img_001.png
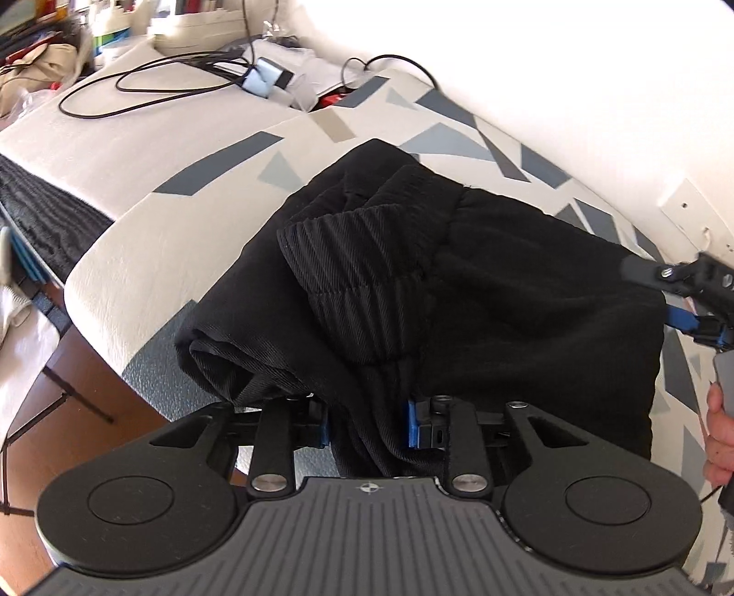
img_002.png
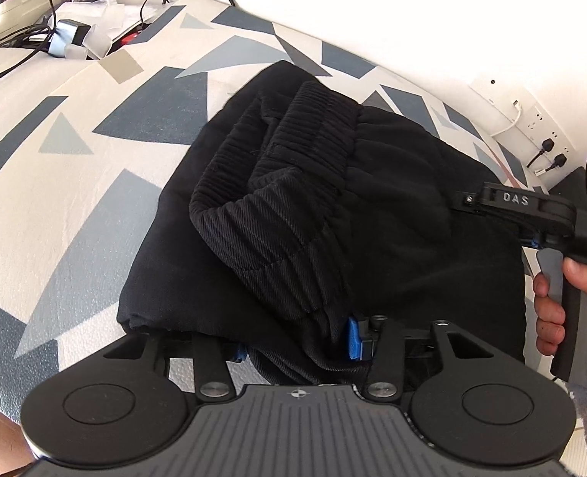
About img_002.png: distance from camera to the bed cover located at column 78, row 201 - 17.2cm
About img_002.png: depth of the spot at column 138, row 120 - 22.8cm
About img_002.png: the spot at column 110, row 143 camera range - 20.6cm
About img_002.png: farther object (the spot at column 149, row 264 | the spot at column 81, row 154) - the spot at column 81, row 154
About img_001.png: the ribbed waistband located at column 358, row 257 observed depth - 12.1cm
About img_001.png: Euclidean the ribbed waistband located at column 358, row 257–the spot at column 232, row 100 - 37.5cm
